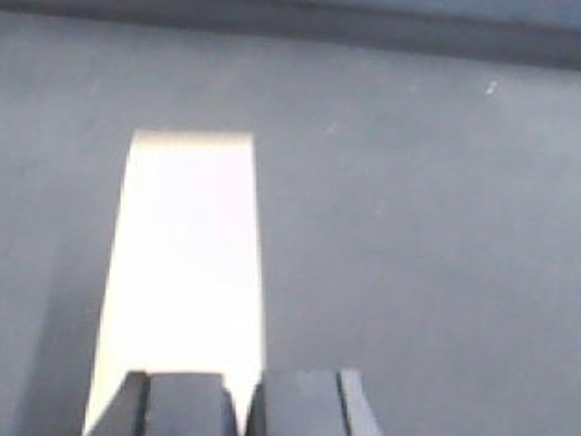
Between point 294,134 and the package at pixel 190,256, what's the distance (millimeters)? Answer in a sentence. The distance of point 294,134 from the package at pixel 190,256 is about 346 mm.
Find the difference in distance from the camera, point 387,2 versus point 190,253. [millimeters] Answer in a sentence. Taking point 190,253 as the reference, point 387,2 is farther away by 472 mm.
Depth-wise, which is further back, the package at pixel 190,256 or point 294,134? Answer in a sentence. Between the package at pixel 190,256 and point 294,134, the more distant from the lens is point 294,134.
i need the depth for point 58,112
[millimeters] Answer in a sentence. The z-distance from the camera to point 58,112 is 696 mm.
How much distance separates the camera from point 362,76 (millimeters)? Answer in a sentence. The estimated depth of point 362,76 from the camera is 839 mm.
